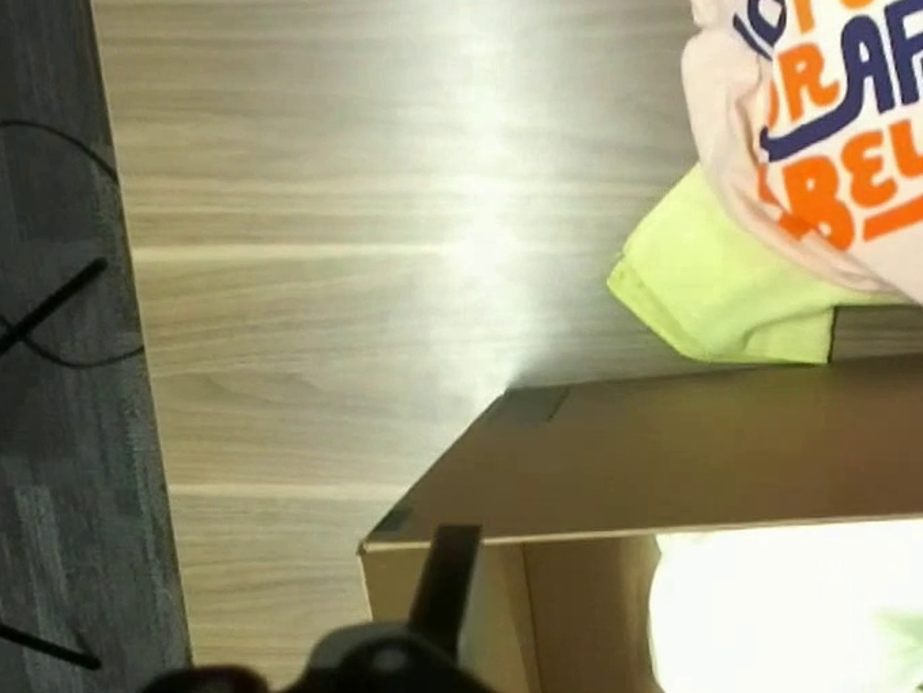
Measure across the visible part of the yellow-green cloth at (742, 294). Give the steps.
Real size: about 13.5 cm
Edges: (637, 226), (828, 350)
Size in pixels = sqrt((828 - 637)^2 + (350 - 226)^2) = 228 px
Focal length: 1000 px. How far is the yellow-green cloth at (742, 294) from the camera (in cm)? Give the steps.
Depth = focal length * real size / size in pixels = 1000 * 13.5 / 228 = 59.2 cm
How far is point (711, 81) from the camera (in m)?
0.561
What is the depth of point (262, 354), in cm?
66.8
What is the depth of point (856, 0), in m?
0.480
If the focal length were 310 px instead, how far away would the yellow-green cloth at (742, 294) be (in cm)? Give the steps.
Depth = focal length * real size / size in pixels = 310 * 13.5 / 228 = 18.4 cm
